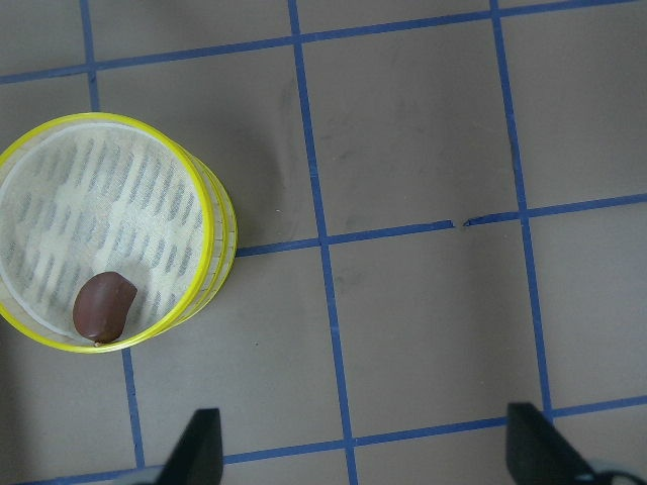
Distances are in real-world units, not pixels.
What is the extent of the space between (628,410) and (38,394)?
0.693 m

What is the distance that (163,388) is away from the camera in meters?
0.543

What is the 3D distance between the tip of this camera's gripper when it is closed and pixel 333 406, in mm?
409

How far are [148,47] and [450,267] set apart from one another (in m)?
0.435

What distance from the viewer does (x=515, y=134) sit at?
1.793ft

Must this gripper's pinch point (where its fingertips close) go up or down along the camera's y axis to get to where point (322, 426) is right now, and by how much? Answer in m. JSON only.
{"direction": "down", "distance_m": 0.159}

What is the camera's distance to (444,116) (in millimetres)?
545

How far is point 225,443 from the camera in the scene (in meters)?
0.544

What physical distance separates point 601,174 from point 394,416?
0.374 m

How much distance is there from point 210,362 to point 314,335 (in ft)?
0.409

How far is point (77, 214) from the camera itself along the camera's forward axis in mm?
456

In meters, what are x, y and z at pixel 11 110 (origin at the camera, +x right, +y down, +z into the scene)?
(-0.370, -0.150, 0.539)

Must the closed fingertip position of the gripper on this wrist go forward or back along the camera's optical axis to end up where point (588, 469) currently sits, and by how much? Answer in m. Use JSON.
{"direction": "back", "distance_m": 0.048}

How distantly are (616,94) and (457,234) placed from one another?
251 mm

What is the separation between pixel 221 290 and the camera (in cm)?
54.3

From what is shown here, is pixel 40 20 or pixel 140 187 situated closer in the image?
pixel 140 187

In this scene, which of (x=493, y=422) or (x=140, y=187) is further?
(x=493, y=422)

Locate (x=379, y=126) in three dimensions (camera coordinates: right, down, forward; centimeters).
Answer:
(5.8, -13.1, 54.5)

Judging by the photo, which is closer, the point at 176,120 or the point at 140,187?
the point at 140,187

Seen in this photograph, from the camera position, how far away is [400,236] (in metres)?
0.546

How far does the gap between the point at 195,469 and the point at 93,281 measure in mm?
357

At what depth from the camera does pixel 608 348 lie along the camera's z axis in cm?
54.9

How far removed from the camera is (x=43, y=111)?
1.772 feet

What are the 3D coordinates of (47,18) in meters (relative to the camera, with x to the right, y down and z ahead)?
(-0.329, -0.257, 0.540)

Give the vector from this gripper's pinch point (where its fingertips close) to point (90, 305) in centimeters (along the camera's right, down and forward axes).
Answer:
(-22.3, -0.1, 25.4)
